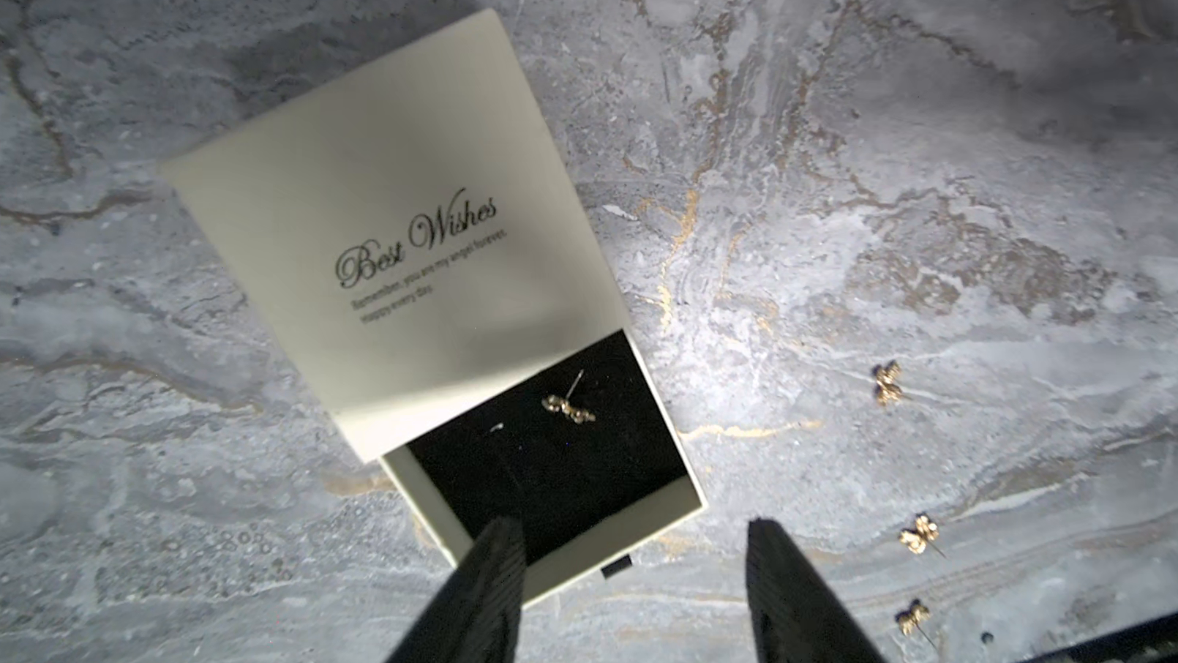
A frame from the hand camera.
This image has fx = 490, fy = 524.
depth from camera for the marble table at (1010,162)
[a] 49.6 cm
[b] 18.2 cm
[c] 30.1 cm
[d] 11.1 cm
-> b
How big is the cream jewelry box at (401,216) along its longest side?
[a] 8.0 cm
[b] 14.5 cm
[c] 26.4 cm
-> b
Tell me if the cream jewelry box at (401,216) would slide into a 10 cm opening without touching the sides.
[a] Yes
[b] No
-> a
